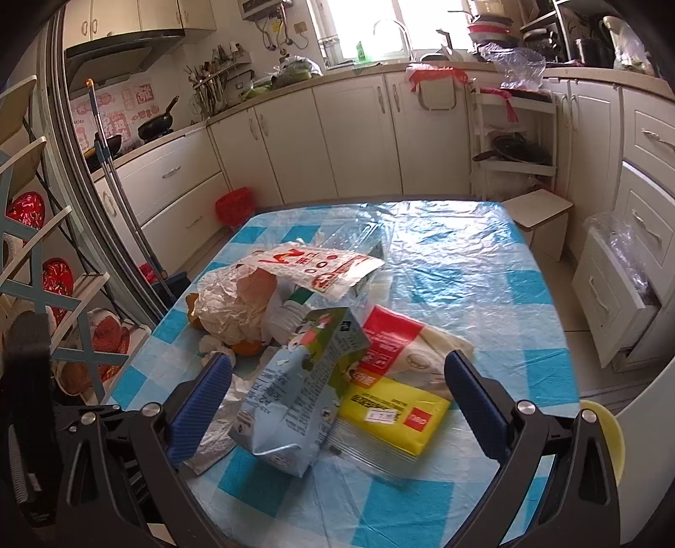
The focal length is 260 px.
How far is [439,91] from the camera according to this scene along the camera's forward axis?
800 millimetres

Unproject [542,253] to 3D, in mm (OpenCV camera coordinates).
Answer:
(859, -123, 837)

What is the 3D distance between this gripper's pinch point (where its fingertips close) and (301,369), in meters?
0.047

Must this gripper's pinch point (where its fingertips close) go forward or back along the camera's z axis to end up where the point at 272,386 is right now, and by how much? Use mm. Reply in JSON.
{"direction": "forward", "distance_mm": 22}

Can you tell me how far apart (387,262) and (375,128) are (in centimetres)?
108.2

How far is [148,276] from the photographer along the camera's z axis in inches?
32.64

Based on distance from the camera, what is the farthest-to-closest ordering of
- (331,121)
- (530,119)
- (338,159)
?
1. (338,159)
2. (331,121)
3. (530,119)

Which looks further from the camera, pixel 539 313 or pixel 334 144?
pixel 334 144

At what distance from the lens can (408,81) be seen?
2.935 ft

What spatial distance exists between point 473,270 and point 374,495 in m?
0.251

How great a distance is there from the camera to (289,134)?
1.242m

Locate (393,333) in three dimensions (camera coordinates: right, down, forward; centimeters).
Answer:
(4.8, 4.3, 21.5)

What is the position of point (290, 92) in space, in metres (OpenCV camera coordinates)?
(-0.246, -0.994, 1.070)

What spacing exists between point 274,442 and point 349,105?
1.342 m

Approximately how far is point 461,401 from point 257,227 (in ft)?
1.548

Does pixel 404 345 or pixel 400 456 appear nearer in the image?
pixel 400 456

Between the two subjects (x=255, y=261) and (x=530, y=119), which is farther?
(x=530, y=119)

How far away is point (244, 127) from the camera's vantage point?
126.1 centimetres

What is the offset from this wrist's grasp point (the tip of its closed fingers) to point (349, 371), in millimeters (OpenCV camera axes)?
(8, 31, 62)

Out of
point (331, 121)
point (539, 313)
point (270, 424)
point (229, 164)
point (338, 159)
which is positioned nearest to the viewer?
point (270, 424)

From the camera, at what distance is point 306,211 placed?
0.488 m

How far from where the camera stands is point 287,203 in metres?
1.555

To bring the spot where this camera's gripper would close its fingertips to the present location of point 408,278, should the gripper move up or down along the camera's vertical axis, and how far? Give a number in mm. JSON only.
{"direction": "up", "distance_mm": 42}

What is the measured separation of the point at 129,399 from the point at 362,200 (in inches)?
54.78

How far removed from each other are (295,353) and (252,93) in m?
1.533

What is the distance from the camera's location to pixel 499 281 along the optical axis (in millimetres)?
249

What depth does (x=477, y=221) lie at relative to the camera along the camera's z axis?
34.7 centimetres
